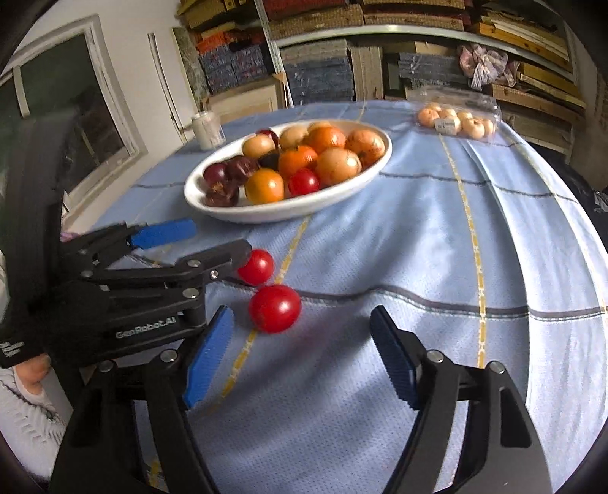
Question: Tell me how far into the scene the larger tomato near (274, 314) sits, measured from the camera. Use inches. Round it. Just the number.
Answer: 5

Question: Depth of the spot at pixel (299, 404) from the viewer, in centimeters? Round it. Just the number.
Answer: 11

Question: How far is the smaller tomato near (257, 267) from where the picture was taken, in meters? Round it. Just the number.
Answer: 0.16

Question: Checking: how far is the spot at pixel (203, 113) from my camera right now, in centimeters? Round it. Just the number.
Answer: 44

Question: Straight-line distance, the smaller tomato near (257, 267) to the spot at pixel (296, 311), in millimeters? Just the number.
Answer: 44

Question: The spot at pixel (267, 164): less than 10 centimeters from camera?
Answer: No.

